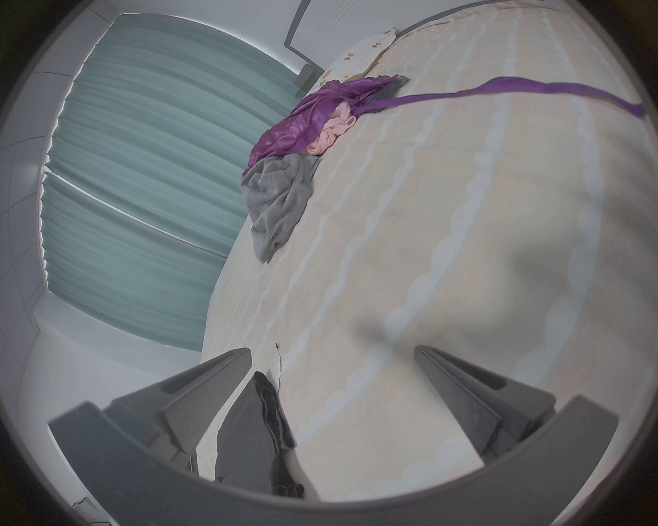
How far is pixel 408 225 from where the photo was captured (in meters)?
0.130

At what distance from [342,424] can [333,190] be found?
273mm

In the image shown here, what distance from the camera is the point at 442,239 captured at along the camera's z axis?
0.345 ft

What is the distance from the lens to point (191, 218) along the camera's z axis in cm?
124.1

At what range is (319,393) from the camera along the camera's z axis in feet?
0.447

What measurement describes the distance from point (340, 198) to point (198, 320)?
7.655 feet

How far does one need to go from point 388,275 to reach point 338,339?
69mm

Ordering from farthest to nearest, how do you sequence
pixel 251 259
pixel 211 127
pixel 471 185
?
pixel 211 127 → pixel 251 259 → pixel 471 185

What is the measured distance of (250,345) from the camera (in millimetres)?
290

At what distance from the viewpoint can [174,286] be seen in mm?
1462

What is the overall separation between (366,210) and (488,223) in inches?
4.42

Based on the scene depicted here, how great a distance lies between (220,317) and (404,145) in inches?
30.99

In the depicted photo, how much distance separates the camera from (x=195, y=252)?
4.578 ft

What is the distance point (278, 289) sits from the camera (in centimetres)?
26.8

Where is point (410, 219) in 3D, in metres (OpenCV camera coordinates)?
(0.064, -0.035, 0.130)

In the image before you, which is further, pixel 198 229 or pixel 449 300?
pixel 198 229

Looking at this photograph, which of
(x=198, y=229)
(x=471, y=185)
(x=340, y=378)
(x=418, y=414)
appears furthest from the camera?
(x=198, y=229)

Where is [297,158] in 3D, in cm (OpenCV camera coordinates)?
(-6.4, -21.5, 32.8)

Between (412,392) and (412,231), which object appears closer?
(412,392)

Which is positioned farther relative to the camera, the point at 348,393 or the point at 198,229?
the point at 198,229

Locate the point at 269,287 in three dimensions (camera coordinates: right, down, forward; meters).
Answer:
(-0.105, 0.043, 0.304)

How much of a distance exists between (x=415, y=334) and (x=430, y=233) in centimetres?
6.9

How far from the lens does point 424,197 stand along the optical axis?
0.414ft
